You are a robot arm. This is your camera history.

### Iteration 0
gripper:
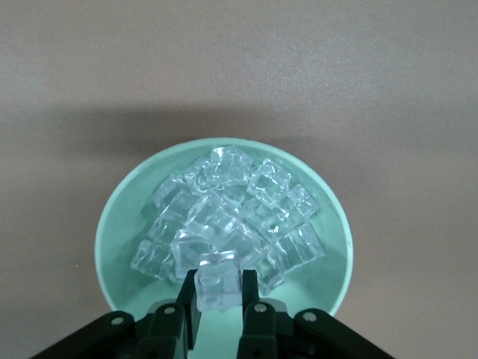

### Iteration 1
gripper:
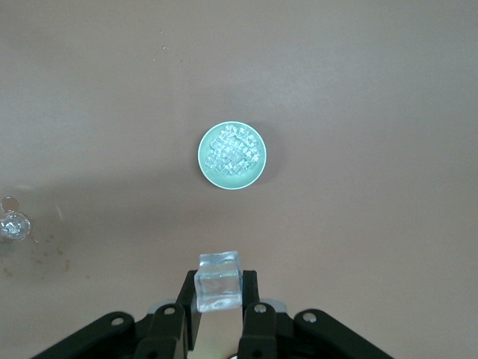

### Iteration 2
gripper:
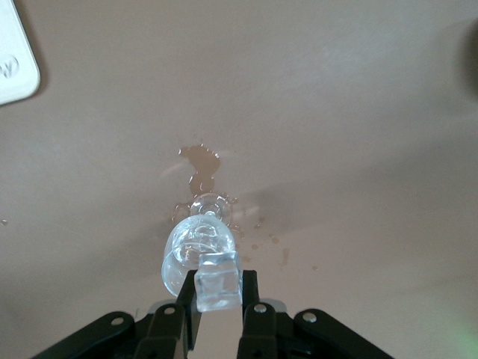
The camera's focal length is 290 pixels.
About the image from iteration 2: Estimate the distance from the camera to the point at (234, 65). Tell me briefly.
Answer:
Looks like 430mm.
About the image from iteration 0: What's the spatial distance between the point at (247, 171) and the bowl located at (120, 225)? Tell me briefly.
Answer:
approx 76mm
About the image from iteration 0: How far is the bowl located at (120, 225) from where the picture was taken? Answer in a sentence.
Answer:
It's 159mm away.
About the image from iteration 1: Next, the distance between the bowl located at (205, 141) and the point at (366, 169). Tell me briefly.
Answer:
Approximately 348mm.
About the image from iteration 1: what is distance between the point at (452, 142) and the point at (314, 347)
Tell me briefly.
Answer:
About 678mm apart.
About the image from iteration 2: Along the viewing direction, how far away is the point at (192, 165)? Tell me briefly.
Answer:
Somewhere near 456mm.
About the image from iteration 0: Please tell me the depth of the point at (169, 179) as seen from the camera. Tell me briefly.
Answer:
Estimated at 166mm.
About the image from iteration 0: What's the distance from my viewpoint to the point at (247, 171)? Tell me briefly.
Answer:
About 160mm.
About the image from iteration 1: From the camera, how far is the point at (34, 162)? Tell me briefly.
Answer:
Depth: 626mm.
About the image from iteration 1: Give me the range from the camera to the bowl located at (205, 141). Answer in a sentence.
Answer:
It's roughly 573mm from the lens.
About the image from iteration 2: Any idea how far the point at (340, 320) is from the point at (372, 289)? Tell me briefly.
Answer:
Straight line: 79mm.
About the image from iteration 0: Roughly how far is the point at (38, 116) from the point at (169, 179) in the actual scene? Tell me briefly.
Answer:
Straight line: 99mm.
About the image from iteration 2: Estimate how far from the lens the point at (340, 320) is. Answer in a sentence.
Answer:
I'd say 508mm.
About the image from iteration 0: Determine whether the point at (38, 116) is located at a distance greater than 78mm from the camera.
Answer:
Yes
